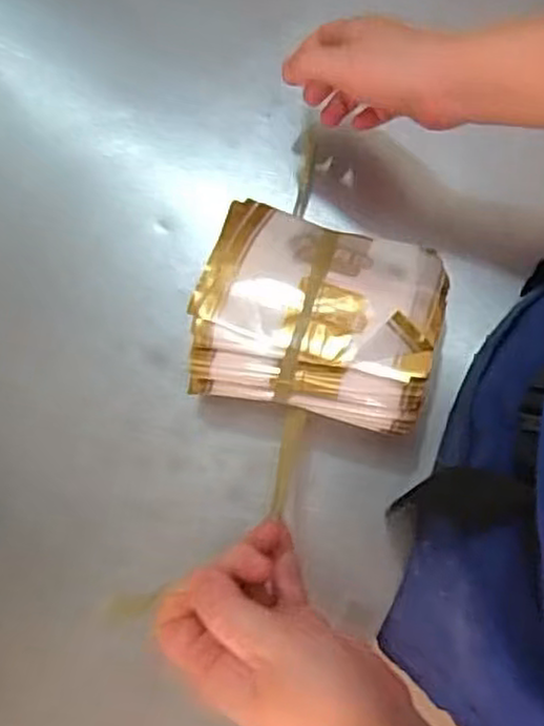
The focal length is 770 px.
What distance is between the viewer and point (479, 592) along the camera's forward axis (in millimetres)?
399

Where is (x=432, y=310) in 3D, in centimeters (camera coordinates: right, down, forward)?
(10.4, -3.4, 49.1)

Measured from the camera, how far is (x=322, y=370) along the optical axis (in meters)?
0.483

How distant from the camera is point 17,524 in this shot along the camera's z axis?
574mm

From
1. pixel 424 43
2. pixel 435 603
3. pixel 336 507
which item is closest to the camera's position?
pixel 424 43

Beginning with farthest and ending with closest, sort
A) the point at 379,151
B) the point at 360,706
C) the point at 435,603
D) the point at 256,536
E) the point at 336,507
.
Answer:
the point at 379,151 > the point at 336,507 > the point at 435,603 > the point at 256,536 > the point at 360,706

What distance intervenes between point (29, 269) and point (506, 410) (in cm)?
36.9

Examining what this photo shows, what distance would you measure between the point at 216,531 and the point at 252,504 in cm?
3.2

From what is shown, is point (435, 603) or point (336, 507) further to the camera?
point (336, 507)

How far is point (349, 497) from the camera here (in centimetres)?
54.8

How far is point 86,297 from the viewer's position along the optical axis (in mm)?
582

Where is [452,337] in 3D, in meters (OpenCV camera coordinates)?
(0.135, -0.019, 0.566)

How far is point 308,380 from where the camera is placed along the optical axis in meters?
0.488

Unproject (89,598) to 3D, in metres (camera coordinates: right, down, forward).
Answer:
(-0.130, 0.168, 0.568)

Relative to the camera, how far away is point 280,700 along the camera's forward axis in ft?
1.099

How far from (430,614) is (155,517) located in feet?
0.677

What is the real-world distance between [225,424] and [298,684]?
24.6 cm

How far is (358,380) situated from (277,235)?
0.115 meters

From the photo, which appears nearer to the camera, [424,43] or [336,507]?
[424,43]

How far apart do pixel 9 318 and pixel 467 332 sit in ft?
1.118

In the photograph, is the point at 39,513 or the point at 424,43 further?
the point at 39,513

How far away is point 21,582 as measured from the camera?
56.8 centimetres

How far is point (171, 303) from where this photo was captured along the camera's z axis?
58.1cm
